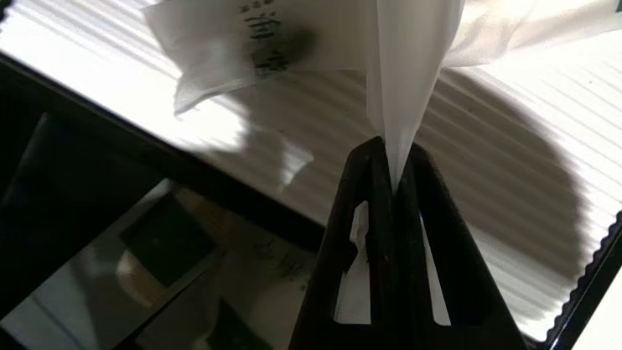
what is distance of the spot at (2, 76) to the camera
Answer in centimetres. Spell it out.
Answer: seventeen centimetres
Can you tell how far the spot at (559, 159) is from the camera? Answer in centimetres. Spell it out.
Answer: eighteen centimetres
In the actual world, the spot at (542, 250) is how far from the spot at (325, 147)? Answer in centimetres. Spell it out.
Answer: eight centimetres
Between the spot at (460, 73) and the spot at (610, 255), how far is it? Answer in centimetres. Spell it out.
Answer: eight centimetres
